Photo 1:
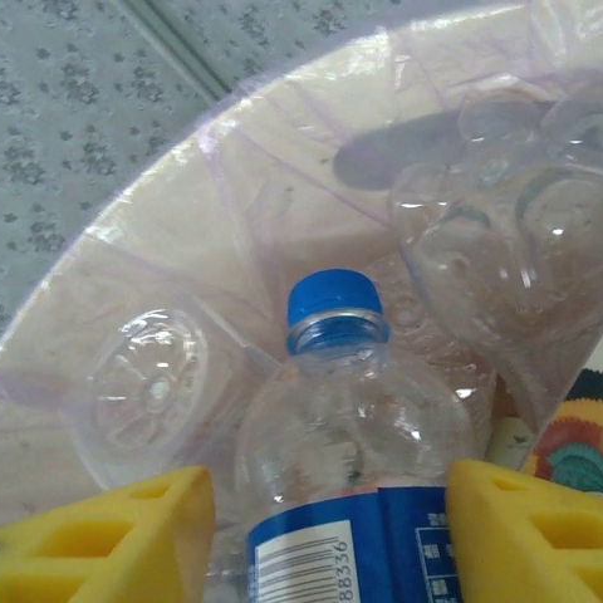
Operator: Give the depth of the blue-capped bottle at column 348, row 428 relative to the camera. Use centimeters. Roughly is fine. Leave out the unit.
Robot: 10
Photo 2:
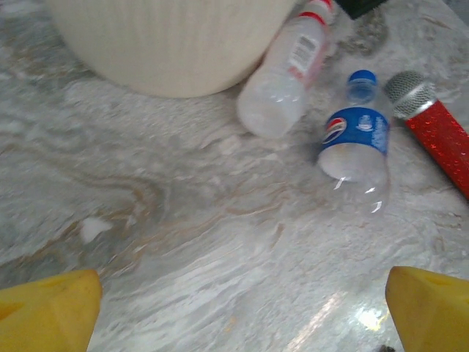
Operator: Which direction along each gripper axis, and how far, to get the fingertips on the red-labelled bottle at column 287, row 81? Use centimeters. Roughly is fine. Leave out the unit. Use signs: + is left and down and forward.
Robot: (-4, -4, +17)
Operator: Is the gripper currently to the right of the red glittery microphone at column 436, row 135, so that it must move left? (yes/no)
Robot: No
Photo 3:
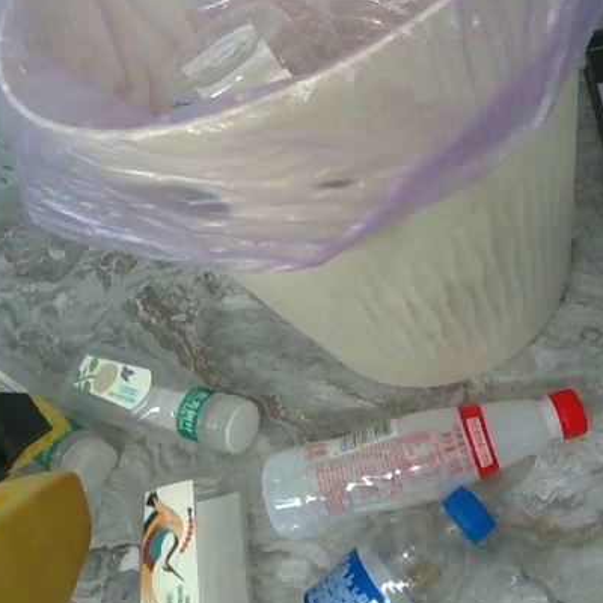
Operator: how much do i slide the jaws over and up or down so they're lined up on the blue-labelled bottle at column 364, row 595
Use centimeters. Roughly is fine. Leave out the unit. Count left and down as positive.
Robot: (+0, +22)
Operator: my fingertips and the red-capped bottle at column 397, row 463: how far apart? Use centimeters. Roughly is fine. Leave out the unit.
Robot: 27
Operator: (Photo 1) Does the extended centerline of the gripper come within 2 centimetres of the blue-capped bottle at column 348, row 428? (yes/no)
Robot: Yes
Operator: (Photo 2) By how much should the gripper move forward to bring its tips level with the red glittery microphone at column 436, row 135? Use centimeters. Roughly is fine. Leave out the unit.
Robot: 22
